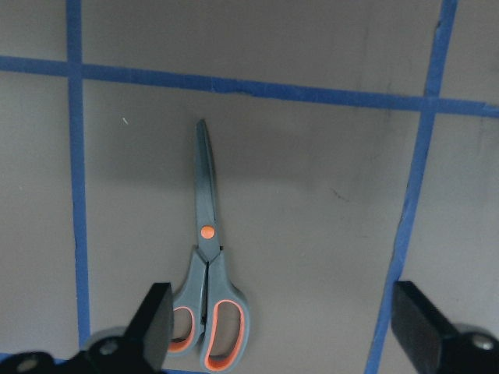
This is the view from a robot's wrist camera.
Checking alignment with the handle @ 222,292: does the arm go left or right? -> Left.
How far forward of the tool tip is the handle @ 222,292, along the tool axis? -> Approx. 4 in.
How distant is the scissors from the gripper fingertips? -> Approx. 5 in.
